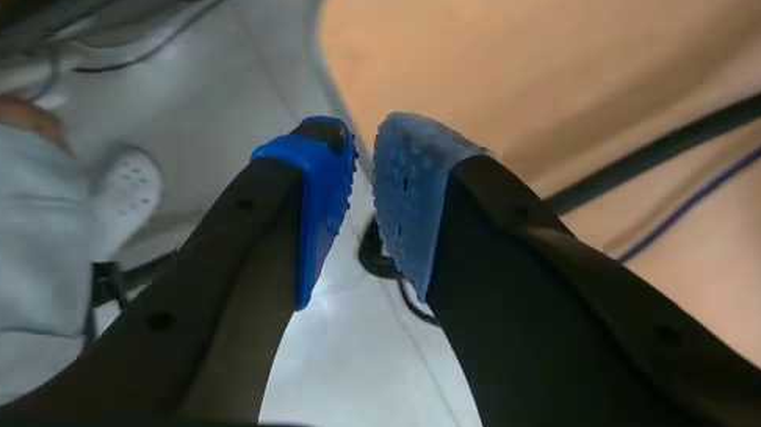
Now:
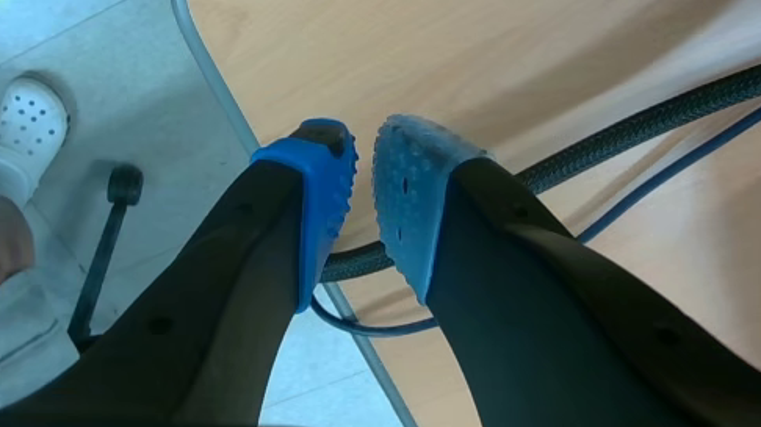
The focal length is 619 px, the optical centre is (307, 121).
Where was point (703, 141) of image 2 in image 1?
[745, 156]
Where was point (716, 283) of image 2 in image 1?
out of view
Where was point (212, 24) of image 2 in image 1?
[337, 62]
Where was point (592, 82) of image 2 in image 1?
[642, 106]
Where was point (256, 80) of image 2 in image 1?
[369, 106]
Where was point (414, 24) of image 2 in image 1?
[493, 61]
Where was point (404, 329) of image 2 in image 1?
hidden
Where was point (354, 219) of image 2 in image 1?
hidden
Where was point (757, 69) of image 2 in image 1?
out of view
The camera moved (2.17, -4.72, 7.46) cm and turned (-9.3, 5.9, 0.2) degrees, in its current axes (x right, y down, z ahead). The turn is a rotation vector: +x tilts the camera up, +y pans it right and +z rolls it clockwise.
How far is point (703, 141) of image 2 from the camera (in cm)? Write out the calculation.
Same point in image 1: (745, 156)
Lens distortion: small
Without the rotation = (745, 156) rotated by (9.3, -5.9, -0.2) degrees = (657, 55)
Parallax in y = 55 - 141 = -86 px
Pixels from centre = 55 - 121 = -66 px
Depth = (focal length * move down - pixels from centre * move ahead) / parallax = (619 * (-4.72) - (-66) * 7.46) / (-86) = (-2921.68 - (-492.36)) / (-86) = -2429.32 / (-86) = 28.2 cm
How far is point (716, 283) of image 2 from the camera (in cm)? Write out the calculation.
Same point in image 1: out of view, so can't triangulate
Depth: about 31.5 cm
